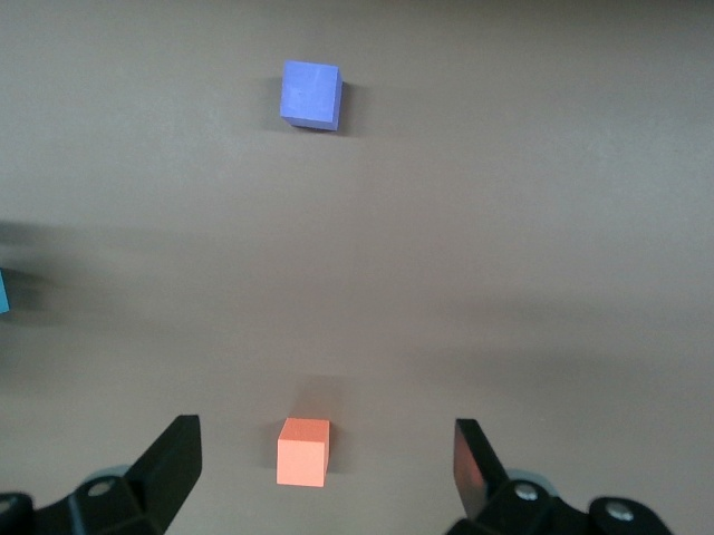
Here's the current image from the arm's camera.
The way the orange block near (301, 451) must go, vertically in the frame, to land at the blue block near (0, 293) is up.
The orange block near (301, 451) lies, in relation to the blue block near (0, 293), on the right side of it in the image.
